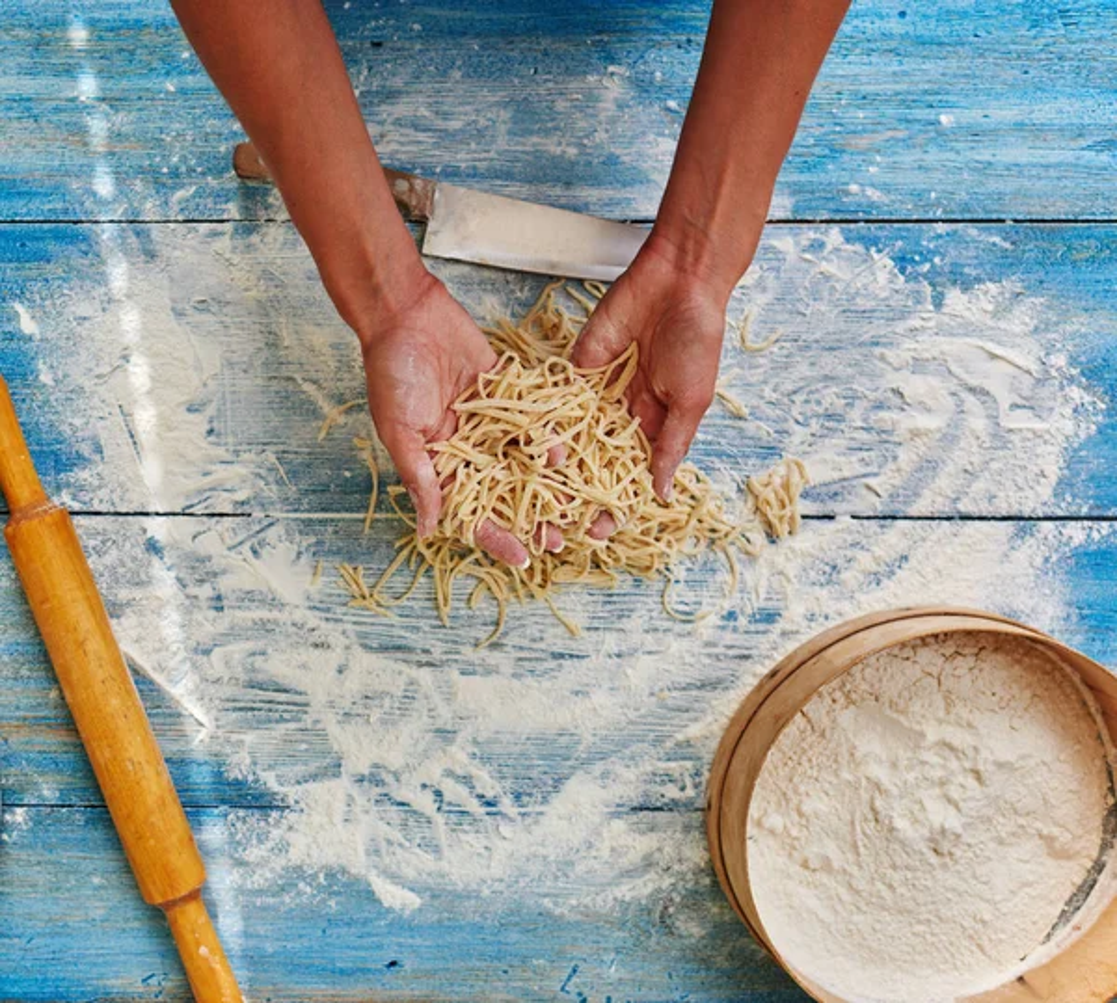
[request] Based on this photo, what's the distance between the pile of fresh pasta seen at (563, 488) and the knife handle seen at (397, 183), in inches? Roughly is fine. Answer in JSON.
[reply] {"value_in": 10}
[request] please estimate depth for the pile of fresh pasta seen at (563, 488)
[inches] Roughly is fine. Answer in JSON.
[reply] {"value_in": 36}
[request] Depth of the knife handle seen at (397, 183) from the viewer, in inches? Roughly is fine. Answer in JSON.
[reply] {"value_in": 39}
